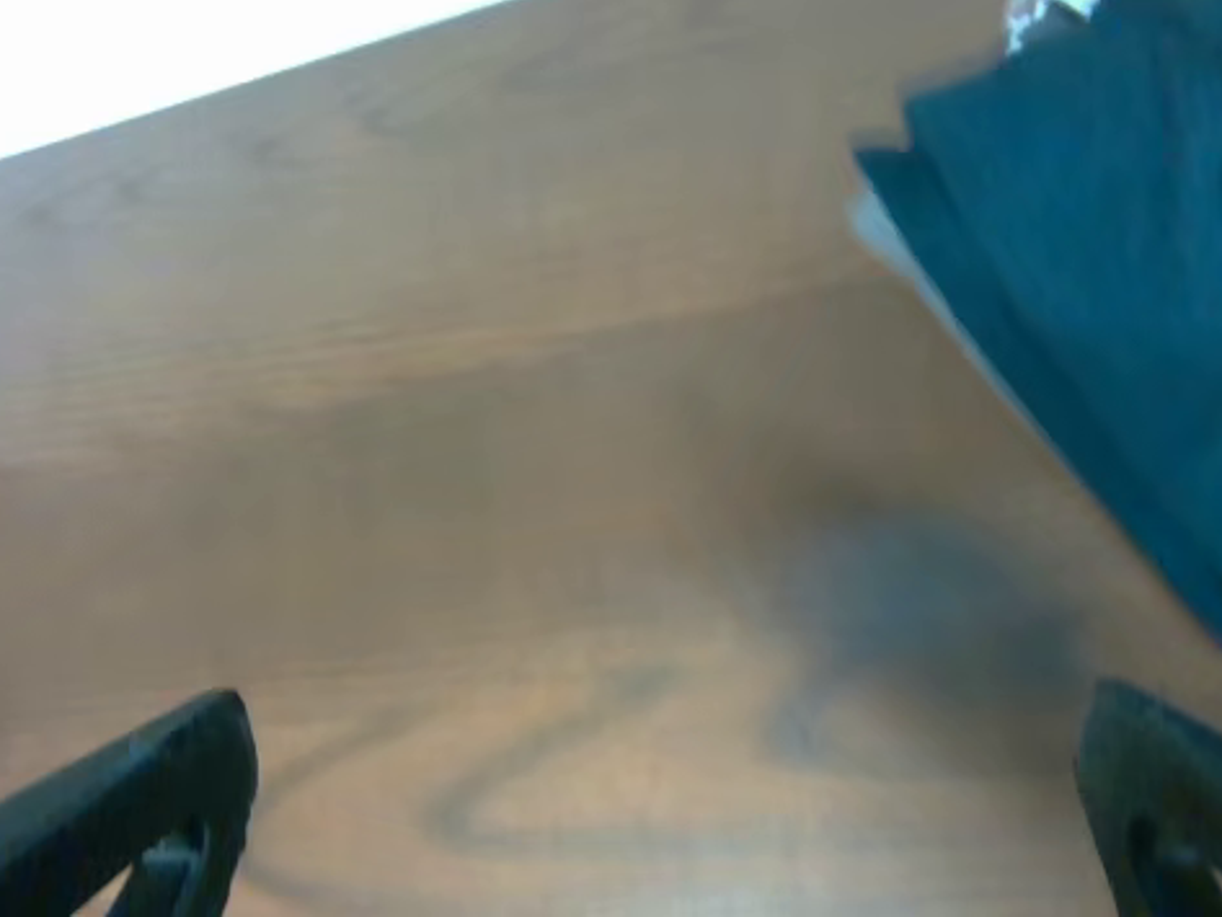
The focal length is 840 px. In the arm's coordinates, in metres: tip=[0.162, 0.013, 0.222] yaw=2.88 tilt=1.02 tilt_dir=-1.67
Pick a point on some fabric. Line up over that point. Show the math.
Fabric: at (1187, 197)
Where the gripper would land: (838, 910)
Gap right in the picture ~ 0.177 m
Gap up in the picture ~ 0.260 m
Picture right, in the arm's axes = (cos(yaw), sin(yaw)) = (cos(2.88), sin(2.88)) = (-0.966, 0.259)
Picture up, in the arm's axes = (-sin(yaw), cos(yaw)) = (-0.259, -0.966)
Move = gap right * picture right + gap up * picture up = 0.177 * (-0.966, 0.259) + 0.260 * (-0.259, -0.966) = (-0.238, -0.205) m
New position = tip + move = (0.162, 0.013) + (-0.238, -0.205) = (-0.076, -0.192) m
Distance to move = sqrt((-0.238)**2 + (-0.205)**2) = 0.314 m
Already lined up (within 0.02 m)? 0.314 >= 0.02, so no
